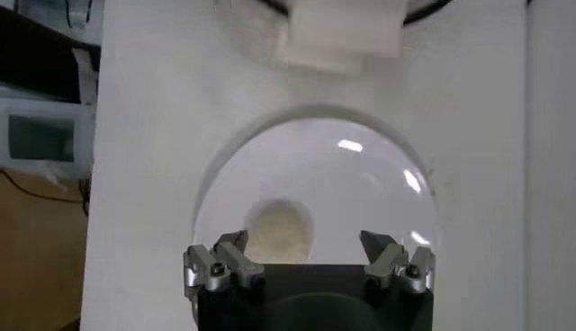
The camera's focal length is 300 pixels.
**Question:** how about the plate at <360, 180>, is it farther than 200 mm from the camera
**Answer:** yes

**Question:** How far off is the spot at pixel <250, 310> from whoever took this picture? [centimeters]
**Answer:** The spot at pixel <250, 310> sits about 12.8 cm away.

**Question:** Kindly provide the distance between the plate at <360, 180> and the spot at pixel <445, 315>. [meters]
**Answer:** Estimated: 0.225 m.

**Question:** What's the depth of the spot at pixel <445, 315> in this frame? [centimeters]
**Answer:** It's 40.6 cm away.

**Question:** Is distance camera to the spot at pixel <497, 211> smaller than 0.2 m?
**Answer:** no

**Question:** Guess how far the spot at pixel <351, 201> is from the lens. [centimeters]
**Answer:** It's 39.1 cm away.

